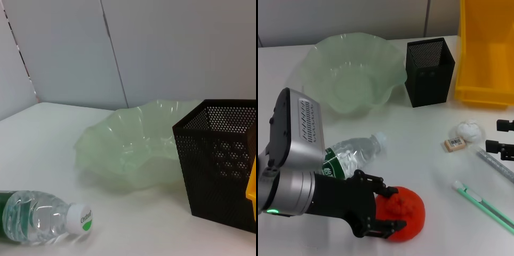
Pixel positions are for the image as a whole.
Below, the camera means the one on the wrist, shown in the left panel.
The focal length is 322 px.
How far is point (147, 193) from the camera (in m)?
0.421
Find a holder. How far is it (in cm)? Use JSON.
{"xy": [219, 165], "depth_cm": 30.3}
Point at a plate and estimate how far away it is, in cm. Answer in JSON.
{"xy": [139, 154], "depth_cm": 52.0}
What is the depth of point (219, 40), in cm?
49.7
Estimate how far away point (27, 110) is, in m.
0.978
